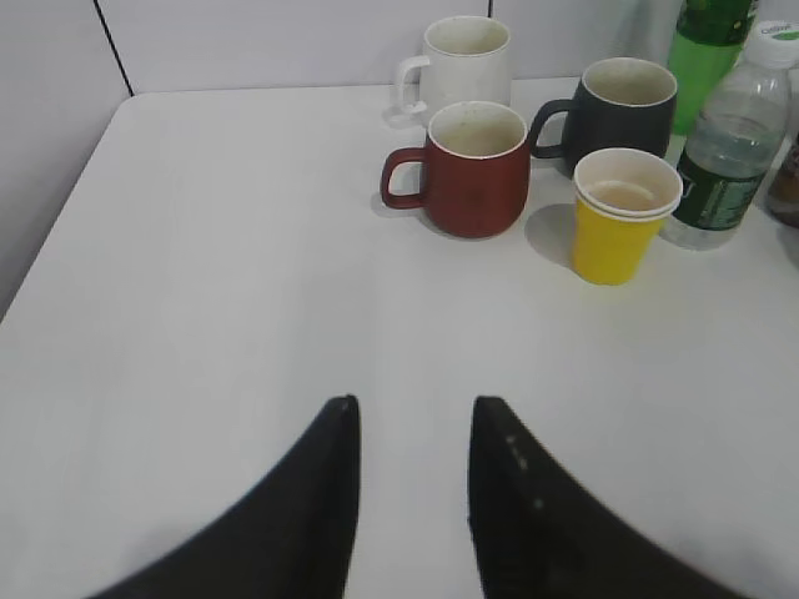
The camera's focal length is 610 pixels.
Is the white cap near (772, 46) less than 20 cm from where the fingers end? no
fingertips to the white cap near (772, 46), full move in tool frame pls 22.4 cm right, 7.3 cm up and 30.8 cm forward
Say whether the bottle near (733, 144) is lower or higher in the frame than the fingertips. higher
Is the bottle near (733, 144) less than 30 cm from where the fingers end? no
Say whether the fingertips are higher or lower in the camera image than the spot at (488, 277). lower
